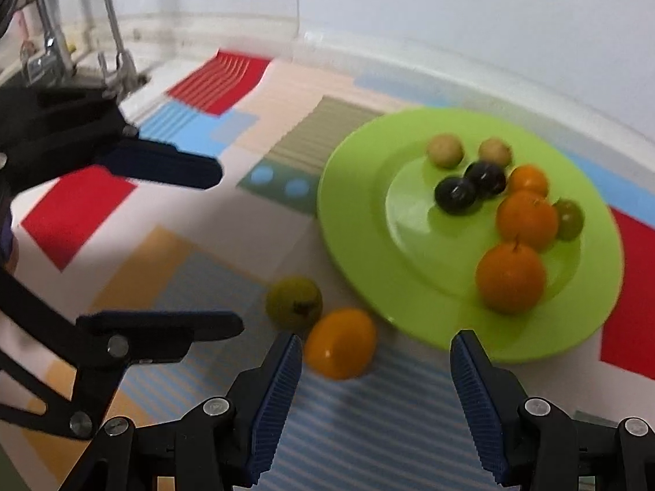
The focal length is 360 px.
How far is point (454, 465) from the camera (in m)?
0.147
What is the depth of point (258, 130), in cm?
28.5
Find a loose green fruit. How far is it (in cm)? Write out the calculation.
Pixel: (294, 303)
Endpoints: (265, 297), (322, 310)
Span in pixels = √((322 - 265)² + (310 - 297)²) = 58 px
Real span ≈ 3.0 cm
Depth = focal length × real span / span in pixels = 360 × 3.0 / 58 = 18.6 cm
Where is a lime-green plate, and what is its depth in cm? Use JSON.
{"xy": [423, 296], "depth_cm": 19.0}
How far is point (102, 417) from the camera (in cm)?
7.1
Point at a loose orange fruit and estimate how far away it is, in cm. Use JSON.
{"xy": [340, 343], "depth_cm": 15.7}
